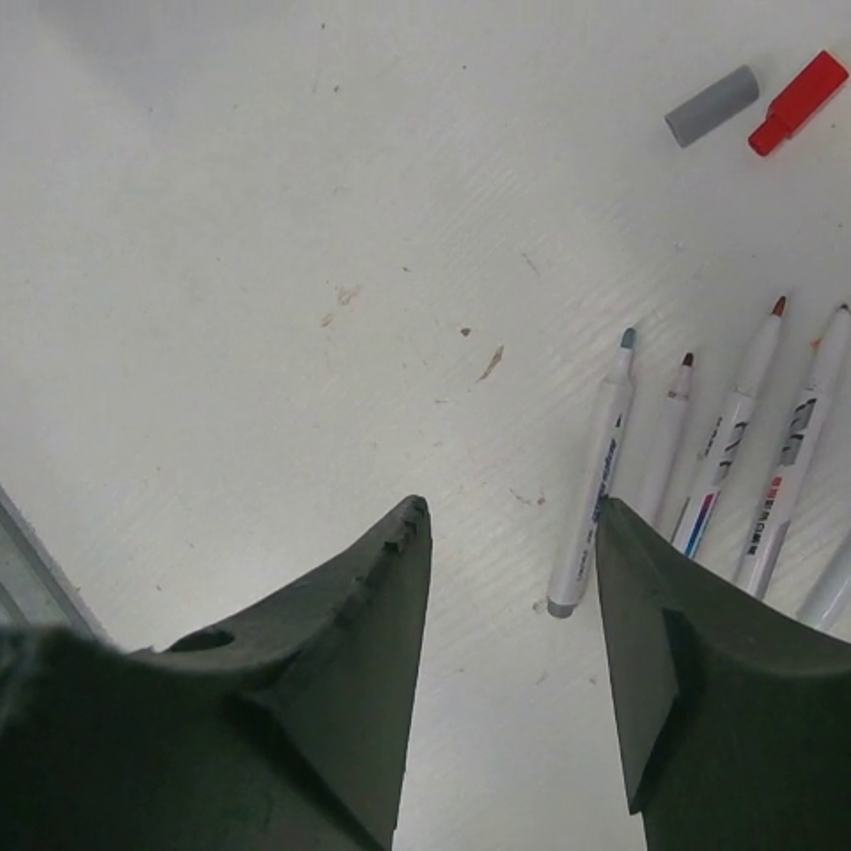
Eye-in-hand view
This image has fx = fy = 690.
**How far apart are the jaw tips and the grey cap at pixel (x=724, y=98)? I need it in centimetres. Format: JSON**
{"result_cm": 17.4}

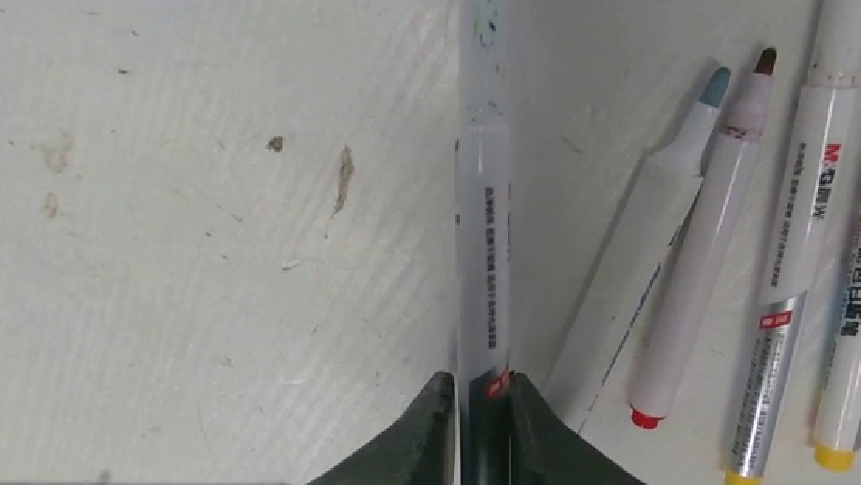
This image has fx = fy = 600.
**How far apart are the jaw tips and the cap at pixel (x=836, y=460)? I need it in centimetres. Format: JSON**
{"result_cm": 9.0}

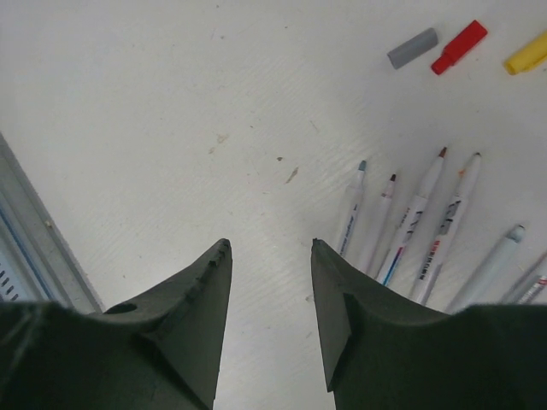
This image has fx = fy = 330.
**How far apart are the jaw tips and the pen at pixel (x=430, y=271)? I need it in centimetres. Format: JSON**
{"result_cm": 13.4}

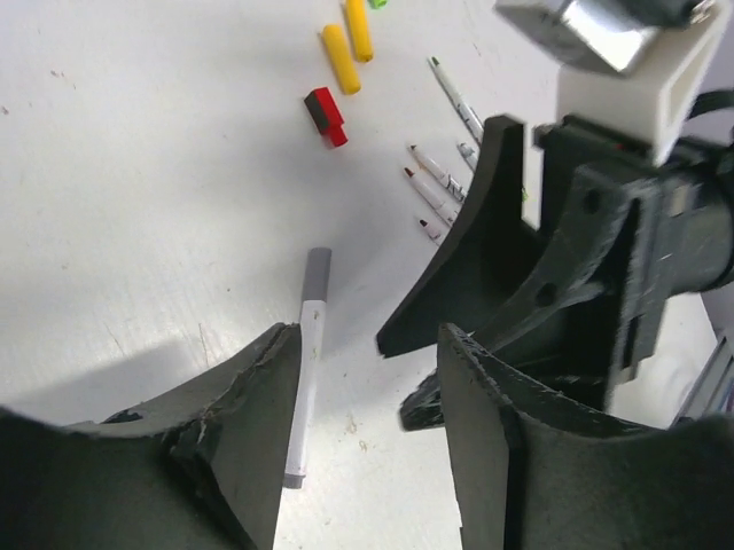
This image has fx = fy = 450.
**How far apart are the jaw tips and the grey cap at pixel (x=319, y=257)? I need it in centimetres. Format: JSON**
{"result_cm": 11.1}

